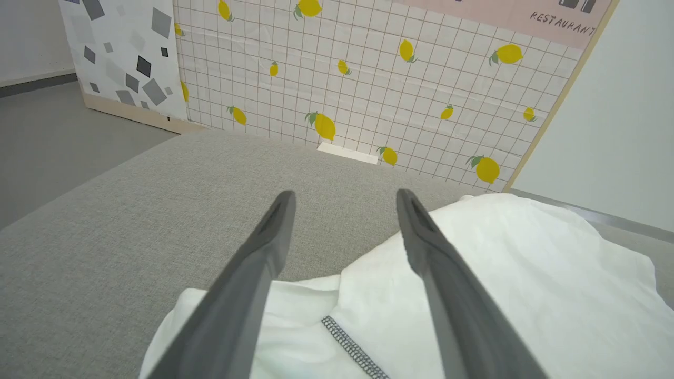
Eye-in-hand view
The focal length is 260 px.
What's farther from the viewpoint: pixel <311, 197> or pixel <395, 87>? pixel <395, 87>
What's farther from the viewpoint: pixel <489, 106> or pixel <264, 123>? pixel <264, 123>
What's farther from the viewpoint: pixel <571, 68> or pixel <171, 68>? pixel <171, 68>
Between pixel <311, 197> and pixel <489, 106>, what's the distance? Roughly is fine. 0.74 metres
Find the distance between pixel <370, 136> and the camera. Roughly is fine. 0.93 metres
